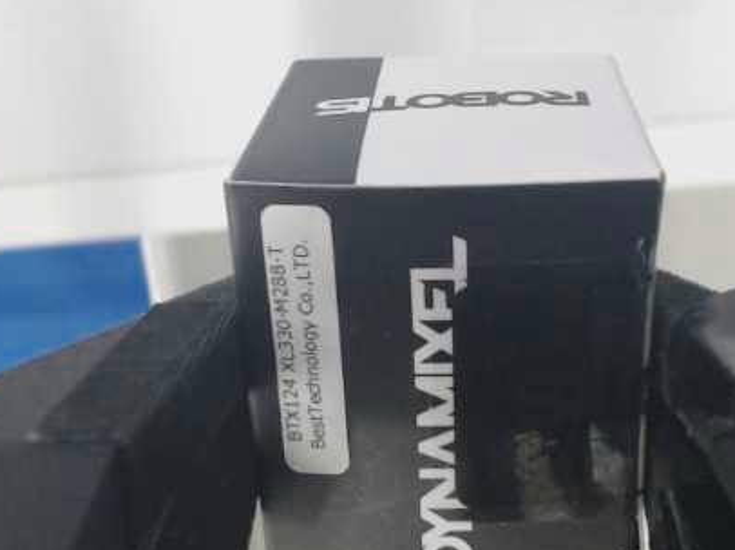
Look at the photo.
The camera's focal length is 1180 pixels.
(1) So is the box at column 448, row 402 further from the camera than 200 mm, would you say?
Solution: no
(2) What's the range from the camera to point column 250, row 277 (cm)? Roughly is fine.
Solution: 12 cm, roughly.
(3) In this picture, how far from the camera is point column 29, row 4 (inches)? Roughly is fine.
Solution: The camera is 11 in from point column 29, row 4.
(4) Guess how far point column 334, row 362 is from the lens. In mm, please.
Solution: Depth: 123 mm.
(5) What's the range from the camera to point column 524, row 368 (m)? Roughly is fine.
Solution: I'd say 0.12 m.
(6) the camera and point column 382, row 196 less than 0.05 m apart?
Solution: no
